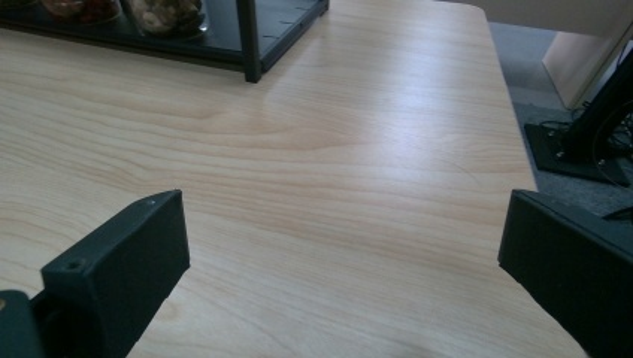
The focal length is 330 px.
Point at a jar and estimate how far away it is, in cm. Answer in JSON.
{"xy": [166, 18], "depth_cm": 26.9}
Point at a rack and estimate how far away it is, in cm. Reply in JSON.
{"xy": [254, 29], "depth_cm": 22.9}
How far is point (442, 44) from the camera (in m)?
0.322
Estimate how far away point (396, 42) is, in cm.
32.1
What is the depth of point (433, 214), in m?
0.164
